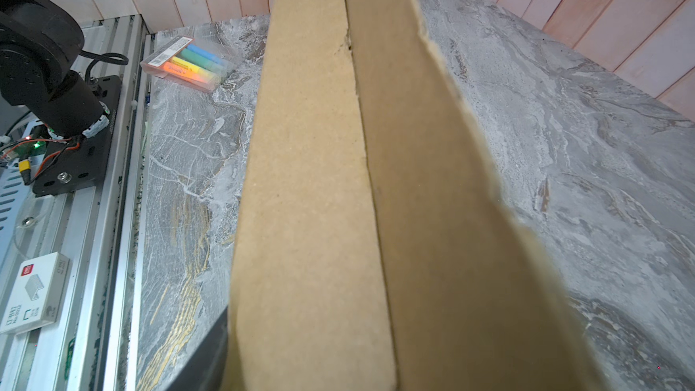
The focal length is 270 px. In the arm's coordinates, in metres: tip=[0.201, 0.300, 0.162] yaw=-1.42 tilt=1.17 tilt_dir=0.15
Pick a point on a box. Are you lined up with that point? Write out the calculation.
Box: at (32, 310)
Where the gripper would land, going straight down: (305, 310)
Gap right in the picture ~ -0.228 m
Gap up in the picture ~ 0.032 m
Picture right, in the arm's axes = (cos(yaw), sin(yaw)) = (cos(-1.42), sin(-1.42)) = (0.150, -0.989)
Picture up, in the arm's axes = (-sin(yaw), cos(yaw)) = (0.989, 0.150)
Move = gap right * picture right + gap up * picture up = -0.228 * (0.150, -0.989) + 0.032 * (0.989, 0.150) = (-0.003, 0.230) m
Goal = tip + move = (0.201, 0.300) + (-0.003, 0.230) = (0.198, 0.530) m
Distance to move = sqrt((-0.003)**2 + 0.230**2) = 0.230 m
Lined up (within 0.02 m)? 0.230 >= 0.02, so no
